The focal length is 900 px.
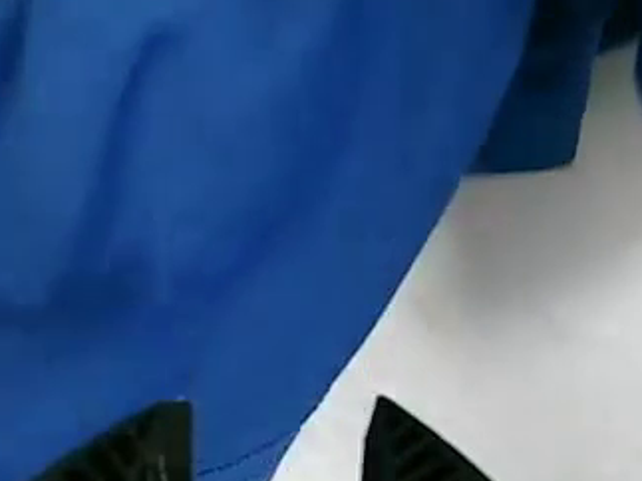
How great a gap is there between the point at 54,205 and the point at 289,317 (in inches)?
2.31

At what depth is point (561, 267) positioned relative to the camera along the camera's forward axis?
8.56 inches

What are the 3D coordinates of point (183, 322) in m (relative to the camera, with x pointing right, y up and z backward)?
(-0.032, -0.019, -0.205)

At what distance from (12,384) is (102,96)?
0.237ft

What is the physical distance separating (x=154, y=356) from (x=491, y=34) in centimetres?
10.1

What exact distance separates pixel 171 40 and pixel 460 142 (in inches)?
2.53

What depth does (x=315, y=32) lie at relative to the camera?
7.46 inches

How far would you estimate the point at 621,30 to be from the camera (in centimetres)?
19.6

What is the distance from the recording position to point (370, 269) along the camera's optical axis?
207mm

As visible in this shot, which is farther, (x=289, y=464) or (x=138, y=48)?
(x=289, y=464)

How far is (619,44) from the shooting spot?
20.0 cm

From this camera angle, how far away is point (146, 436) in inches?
4.82

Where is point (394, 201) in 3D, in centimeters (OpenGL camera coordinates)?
(1.6, 0.8, -20.2)

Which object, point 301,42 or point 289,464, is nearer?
point 301,42

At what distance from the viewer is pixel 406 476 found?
111mm

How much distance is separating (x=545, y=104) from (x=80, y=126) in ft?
0.323

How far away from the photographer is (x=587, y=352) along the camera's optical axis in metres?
0.224

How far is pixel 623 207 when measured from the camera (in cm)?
21.4

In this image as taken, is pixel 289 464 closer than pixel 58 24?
No

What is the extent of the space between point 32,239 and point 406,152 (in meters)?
0.083

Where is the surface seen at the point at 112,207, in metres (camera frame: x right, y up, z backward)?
(-0.045, 0.007, -0.191)
